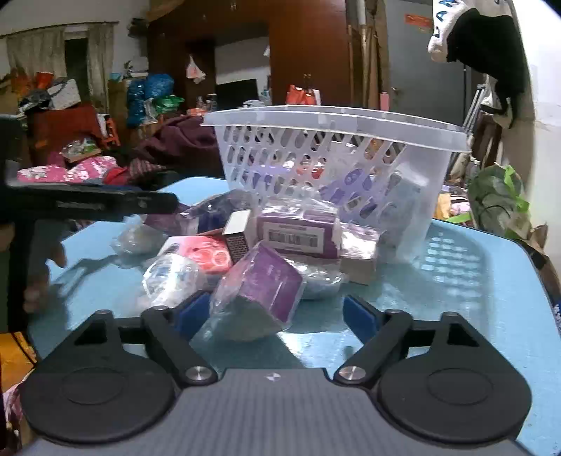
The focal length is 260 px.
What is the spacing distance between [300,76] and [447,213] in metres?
1.92

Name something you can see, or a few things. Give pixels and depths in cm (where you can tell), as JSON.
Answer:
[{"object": "pink-red packet", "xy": [207, 254], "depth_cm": 20.2}, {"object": "clear slotted plastic basket", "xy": [333, 119]}, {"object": "barcoded purple box", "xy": [298, 237], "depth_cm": 18.7}, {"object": "light blue table", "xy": [456, 298], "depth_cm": 18.1}, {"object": "clear bag", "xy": [172, 277]}]

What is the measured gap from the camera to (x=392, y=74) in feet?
6.40

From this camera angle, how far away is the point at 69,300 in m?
0.18

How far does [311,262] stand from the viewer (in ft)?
0.61

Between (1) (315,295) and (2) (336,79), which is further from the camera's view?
(2) (336,79)

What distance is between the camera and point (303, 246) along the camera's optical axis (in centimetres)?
18.9

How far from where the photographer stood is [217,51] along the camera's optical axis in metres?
2.71

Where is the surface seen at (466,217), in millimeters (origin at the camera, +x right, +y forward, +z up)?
(570, 639, 52)

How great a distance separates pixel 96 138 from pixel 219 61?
6.009 feet

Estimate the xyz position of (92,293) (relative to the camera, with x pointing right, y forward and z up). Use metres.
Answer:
(-0.174, 0.196, -0.054)

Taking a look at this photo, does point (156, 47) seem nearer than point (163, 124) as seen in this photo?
No

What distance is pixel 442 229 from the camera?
28.4 cm

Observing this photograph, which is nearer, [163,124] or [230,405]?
[230,405]

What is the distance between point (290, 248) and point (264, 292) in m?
0.08

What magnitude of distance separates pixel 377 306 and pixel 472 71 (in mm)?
2748

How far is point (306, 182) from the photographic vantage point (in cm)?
24.3

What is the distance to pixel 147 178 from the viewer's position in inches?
36.29
